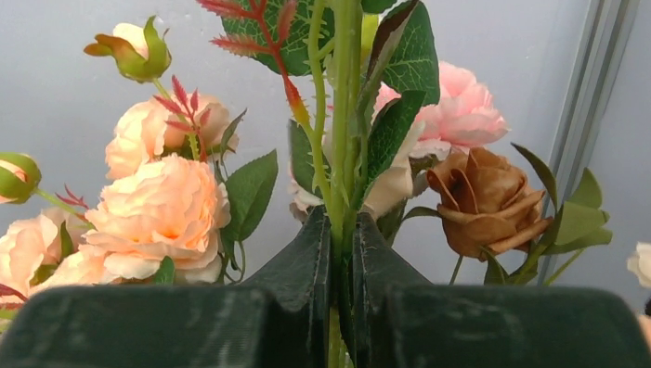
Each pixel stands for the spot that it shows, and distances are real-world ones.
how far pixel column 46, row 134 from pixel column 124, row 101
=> 94 mm
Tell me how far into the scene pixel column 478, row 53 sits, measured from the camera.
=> 417 mm
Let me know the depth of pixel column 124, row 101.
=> 423 mm
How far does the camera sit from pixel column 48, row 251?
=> 230 mm
